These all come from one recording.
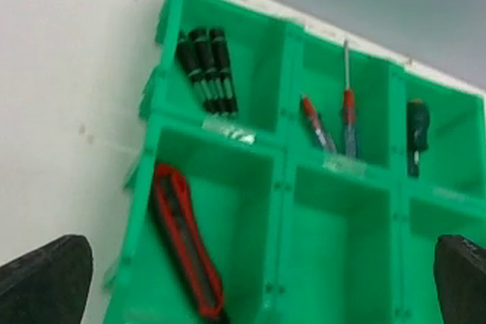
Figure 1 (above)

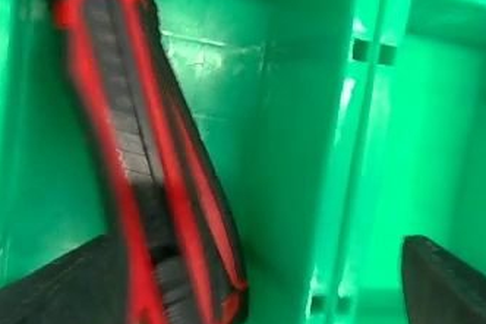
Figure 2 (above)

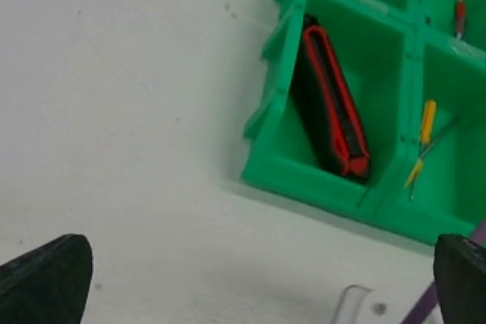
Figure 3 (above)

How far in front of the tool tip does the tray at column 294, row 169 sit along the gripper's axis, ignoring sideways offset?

0.214 meters

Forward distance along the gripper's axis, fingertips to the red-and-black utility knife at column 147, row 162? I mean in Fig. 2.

0.042 meters

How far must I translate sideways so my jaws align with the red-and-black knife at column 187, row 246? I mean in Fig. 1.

Left by 0.075 meters

